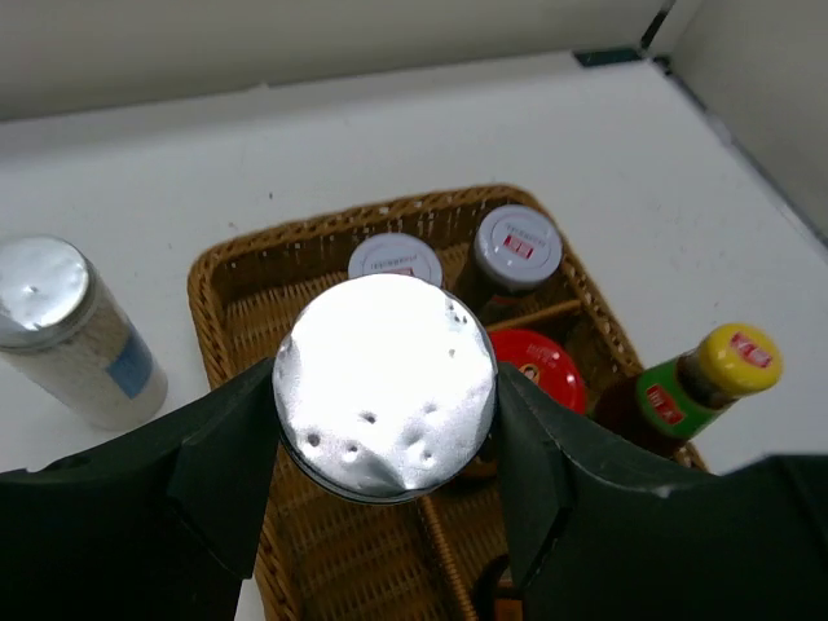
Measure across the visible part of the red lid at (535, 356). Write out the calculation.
True size ≈ 5.4 cm
Opposite edges: (499, 331), (585, 392)
Size in pixels = √((585 − 499)² + (392 − 331)²) = 105 px
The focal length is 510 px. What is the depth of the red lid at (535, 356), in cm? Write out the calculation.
Depth = focal length × true size / size in pixels = 510 × 5.4 / 105 = 26.2 cm
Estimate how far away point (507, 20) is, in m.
0.598
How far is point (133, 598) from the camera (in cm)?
7.2
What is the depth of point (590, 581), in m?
0.068
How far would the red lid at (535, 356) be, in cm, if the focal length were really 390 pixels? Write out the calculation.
Depth = focal length × true size / size in pixels = 390 × 5.4 / 105 = 20.1 cm
